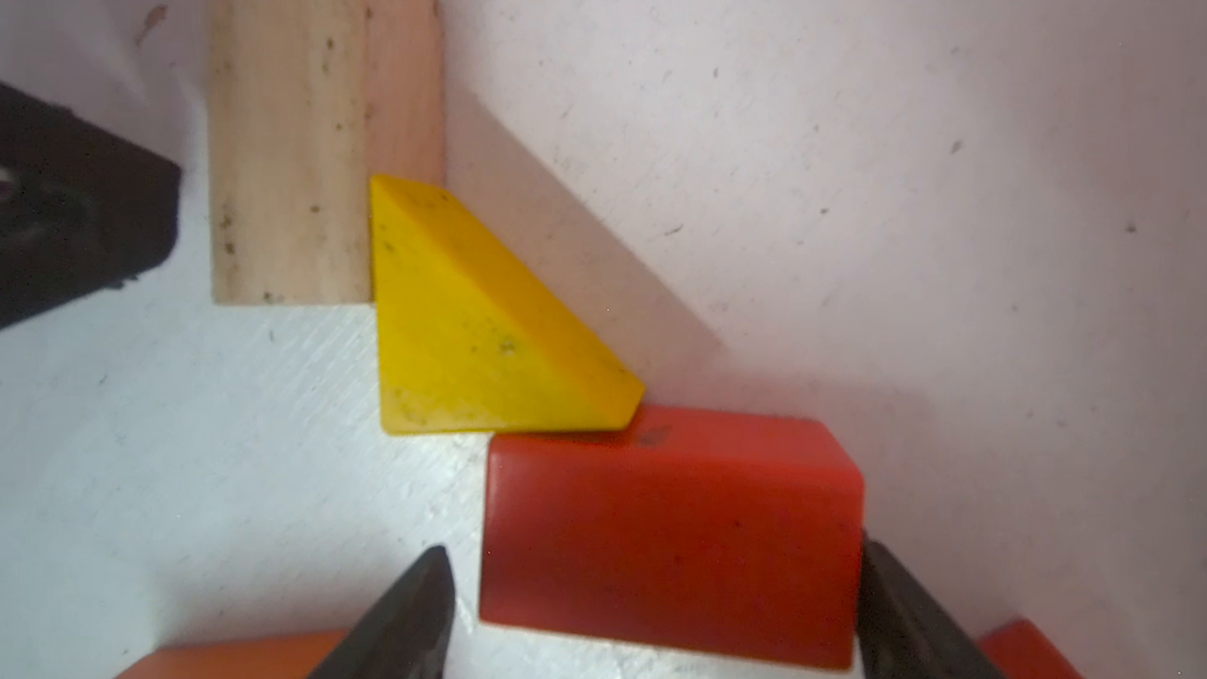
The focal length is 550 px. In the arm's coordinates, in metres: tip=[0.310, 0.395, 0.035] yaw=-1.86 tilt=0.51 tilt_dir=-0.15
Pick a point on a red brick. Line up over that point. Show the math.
Red brick: pixel (673, 537)
Spot straight below the gripper: (665, 576)
Gap right in the image ≈ 0.001 m
Gap up in the image ≈ 0.010 m
Image right, in the arm's axes = (cos(yaw), sin(yaw)) = (cos(-1.86), sin(-1.86)) = (-0.285, -0.958)
Image up, in the arm's axes = (-sin(yaw), cos(yaw)) = (0.958, -0.285)
Move = gap right × image right + gap up × image up = 0.001 × (-0.285, -0.958) + 0.010 × (0.958, -0.285) = (0.009, -0.004) m
Goal = tip + move = (0.310, 0.395) + (0.009, -0.004) = (0.319, 0.391) m
Distance to move = √(0.009² + (-0.004)²) = 0.010 m
Already lined up (within 0.02 m)? 0.010 < 0.02, so yes
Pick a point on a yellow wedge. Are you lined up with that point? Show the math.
Yellow wedge: pixel (476, 331)
Spot straight below the gripper: (665, 576)
Gap right in the image ≈ -0.031 m
Gap up in the image ≈ 0.040 m
Image right, in the arm's axes = (cos(yaw), sin(yaw)) = (cos(-1.86), sin(-1.86)) = (-0.285, -0.958)
Image up, in the arm's axes = (-sin(yaw), cos(yaw)) = (0.958, -0.285)
Move = gap right × image right + gap up × image up = -0.031 × (-0.285, -0.958) + 0.040 × (0.958, -0.285) = (0.047, 0.018) m
Goal = tip + move = (0.310, 0.395) + (0.047, 0.018) = (0.357, 0.413) m
Distance to move = √(0.047² + 0.018²) = 0.050 m
Lined up (within 0.02 m)? 0.050 ≥ 0.02, so no
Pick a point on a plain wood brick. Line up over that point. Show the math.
Plain wood brick: pixel (287, 118)
Spot straight below the gripper: (665, 576)
Gap right in the image ≈ -0.063 m
Gap up in the image ≈ 0.072 m
Image right, in the arm's axes = (cos(yaw), sin(yaw)) = (cos(-1.86), sin(-1.86)) = (-0.285, -0.958)
Image up, in the arm's axes = (-sin(yaw), cos(yaw)) = (0.958, -0.285)
Move = gap right × image right + gap up × image up = -0.063 × (-0.285, -0.958) + 0.072 × (0.958, -0.285) = (0.087, 0.040) m
Goal = tip + move = (0.310, 0.395) + (0.087, 0.040) = (0.397, 0.435) m
Distance to move = √(0.087² + 0.040²) = 0.096 m
Already lined up (within 0.02 m)? 0.096 ≥ 0.02, so no
